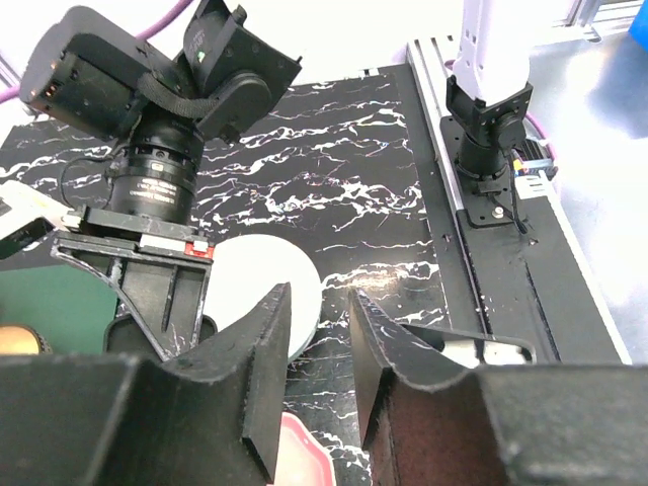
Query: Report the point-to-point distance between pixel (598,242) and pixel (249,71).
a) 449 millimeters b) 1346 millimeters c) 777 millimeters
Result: a
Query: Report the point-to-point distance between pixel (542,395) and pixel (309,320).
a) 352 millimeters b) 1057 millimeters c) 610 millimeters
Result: a
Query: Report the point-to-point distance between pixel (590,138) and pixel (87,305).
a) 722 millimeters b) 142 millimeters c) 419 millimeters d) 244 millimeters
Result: a
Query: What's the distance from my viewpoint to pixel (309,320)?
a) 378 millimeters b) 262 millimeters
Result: a
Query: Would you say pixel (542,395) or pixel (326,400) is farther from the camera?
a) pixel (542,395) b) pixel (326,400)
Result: b
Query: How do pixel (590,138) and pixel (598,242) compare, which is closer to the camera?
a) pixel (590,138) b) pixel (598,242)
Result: b
